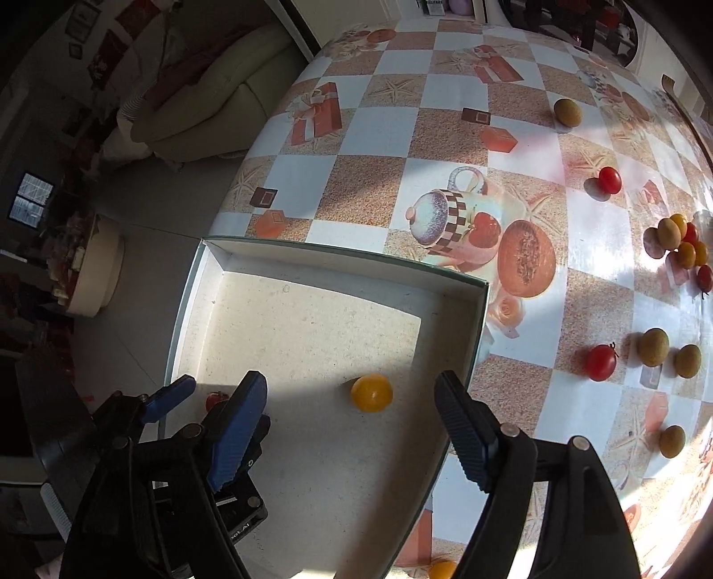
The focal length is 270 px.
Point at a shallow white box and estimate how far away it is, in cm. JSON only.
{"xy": [339, 263], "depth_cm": 17.2}
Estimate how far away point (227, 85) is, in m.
0.578
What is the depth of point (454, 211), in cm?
17.0
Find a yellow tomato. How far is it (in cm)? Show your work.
Pixel: (372, 393)
Edge pixels: (350, 393), (392, 393)
Span in pixels = 392 - 350 = 42 px
Real span ≈ 2.4 cm
Distance = focal length · real span / span in pixels = 270 · 2.4 / 42 = 15.4 cm
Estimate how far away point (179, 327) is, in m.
0.191
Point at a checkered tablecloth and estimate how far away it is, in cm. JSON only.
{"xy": [379, 178], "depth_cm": 19.6}
